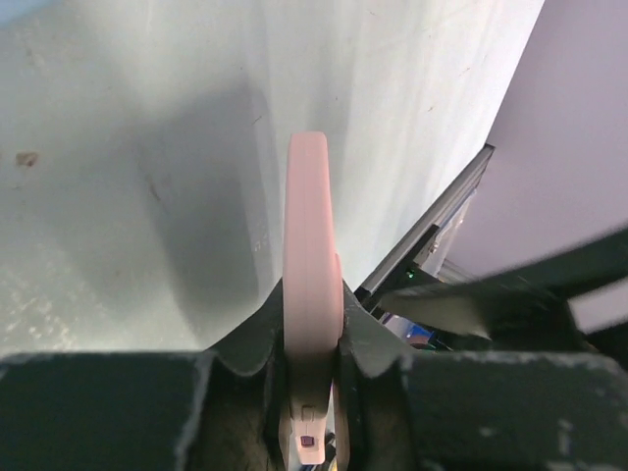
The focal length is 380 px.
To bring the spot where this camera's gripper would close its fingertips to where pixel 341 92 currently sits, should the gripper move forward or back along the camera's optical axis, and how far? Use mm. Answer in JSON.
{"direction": "forward", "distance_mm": 26}

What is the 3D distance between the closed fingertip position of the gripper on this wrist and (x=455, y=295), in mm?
80

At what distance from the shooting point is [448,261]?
83.6 cm

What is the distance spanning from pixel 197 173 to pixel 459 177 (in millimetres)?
527

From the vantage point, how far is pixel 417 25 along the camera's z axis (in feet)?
0.665

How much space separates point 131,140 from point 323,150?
5.2 cm

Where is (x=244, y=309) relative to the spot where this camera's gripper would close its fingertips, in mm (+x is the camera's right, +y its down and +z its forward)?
(-37, 20, 55)

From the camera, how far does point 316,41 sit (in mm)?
143

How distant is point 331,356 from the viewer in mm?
84

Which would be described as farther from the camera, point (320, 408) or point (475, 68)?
point (475, 68)

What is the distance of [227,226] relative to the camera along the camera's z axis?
155 millimetres

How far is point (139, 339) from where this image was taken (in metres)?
0.146

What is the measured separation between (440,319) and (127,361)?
0.195 meters

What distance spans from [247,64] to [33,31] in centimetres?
6.0

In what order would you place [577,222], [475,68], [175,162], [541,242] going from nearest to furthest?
1. [175,162]
2. [475,68]
3. [577,222]
4. [541,242]

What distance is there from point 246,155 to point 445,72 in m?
0.198

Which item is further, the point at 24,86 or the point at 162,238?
the point at 162,238

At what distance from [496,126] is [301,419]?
0.623 m

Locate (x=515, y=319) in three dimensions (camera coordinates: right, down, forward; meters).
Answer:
(0.105, 0.043, 0.203)

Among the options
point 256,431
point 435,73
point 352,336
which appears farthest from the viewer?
point 435,73

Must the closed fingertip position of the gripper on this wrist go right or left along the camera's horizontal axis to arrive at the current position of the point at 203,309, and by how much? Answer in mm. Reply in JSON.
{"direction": "left", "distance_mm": 49}

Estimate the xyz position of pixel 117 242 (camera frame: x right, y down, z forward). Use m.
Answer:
(-0.060, 0.001, 0.115)

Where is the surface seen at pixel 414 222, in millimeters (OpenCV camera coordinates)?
(110, -18, 433)

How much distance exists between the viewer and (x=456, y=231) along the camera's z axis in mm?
749

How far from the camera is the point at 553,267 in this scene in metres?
0.178

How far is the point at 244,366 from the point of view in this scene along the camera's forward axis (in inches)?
2.60

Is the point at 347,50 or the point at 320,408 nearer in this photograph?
the point at 320,408
